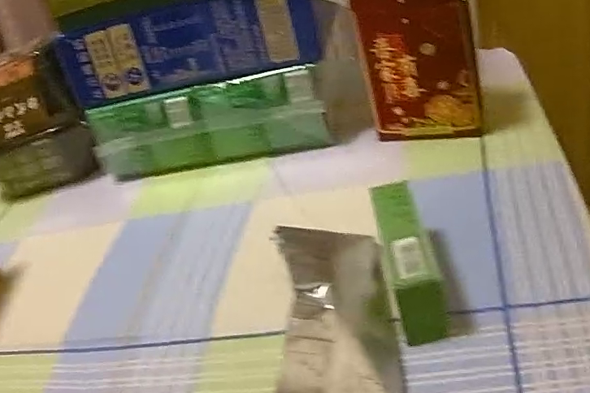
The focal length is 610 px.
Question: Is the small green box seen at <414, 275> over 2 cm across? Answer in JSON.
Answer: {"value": true}

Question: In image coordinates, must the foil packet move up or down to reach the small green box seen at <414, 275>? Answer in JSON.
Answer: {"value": "up"}

